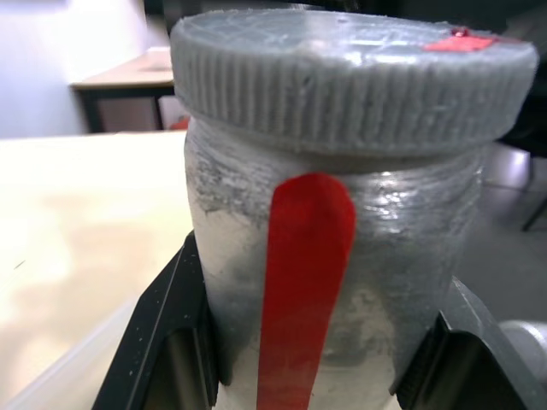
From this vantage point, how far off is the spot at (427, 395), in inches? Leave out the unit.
2.5
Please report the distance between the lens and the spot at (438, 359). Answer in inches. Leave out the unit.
2.4
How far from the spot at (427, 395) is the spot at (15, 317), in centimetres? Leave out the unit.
30.2
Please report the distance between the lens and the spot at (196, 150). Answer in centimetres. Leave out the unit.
5.7
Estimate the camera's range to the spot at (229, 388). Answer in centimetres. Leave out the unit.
6.9
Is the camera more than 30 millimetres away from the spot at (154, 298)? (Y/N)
Y
